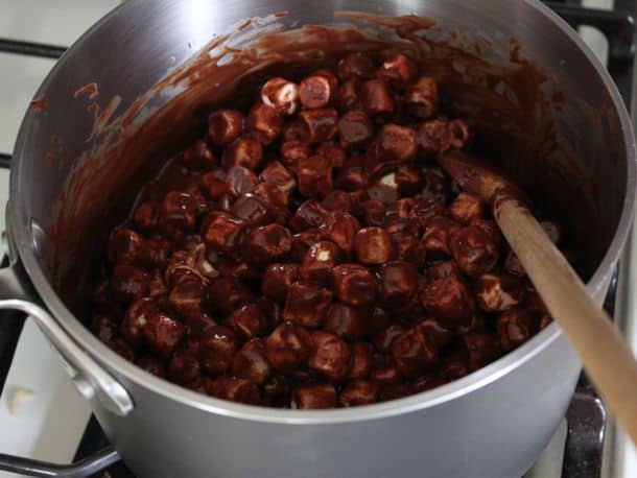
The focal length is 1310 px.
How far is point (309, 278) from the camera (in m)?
0.552
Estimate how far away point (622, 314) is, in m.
0.549
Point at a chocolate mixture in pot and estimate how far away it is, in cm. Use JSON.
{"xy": [317, 251], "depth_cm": 55.3}
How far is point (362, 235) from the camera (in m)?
0.556
